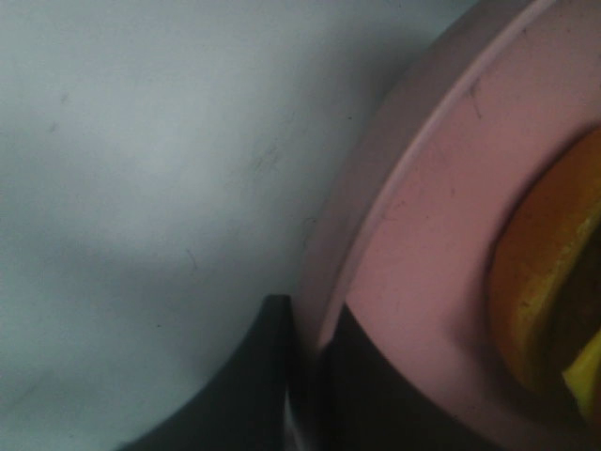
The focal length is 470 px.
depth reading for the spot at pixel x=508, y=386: 0.141 meters
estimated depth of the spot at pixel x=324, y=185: 0.218 meters
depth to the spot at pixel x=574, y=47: 0.107 meters
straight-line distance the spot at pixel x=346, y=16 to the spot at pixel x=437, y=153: 0.110 meters
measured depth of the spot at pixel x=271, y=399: 0.072 meters
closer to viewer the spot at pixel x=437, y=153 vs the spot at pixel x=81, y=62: The spot at pixel x=437, y=153
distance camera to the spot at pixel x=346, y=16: 0.195 meters
